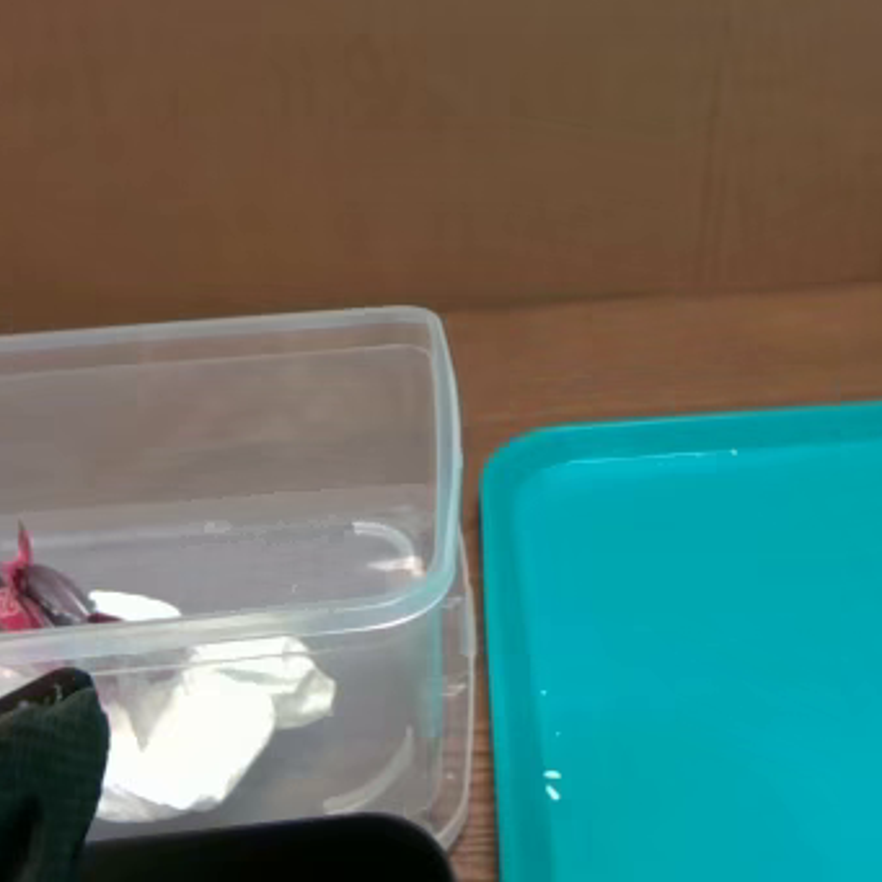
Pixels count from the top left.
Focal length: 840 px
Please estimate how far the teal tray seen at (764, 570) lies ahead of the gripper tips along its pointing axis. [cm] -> 22.1
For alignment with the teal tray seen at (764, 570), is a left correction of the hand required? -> no
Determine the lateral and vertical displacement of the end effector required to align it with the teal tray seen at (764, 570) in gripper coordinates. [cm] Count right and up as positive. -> (10.6, -14.2)
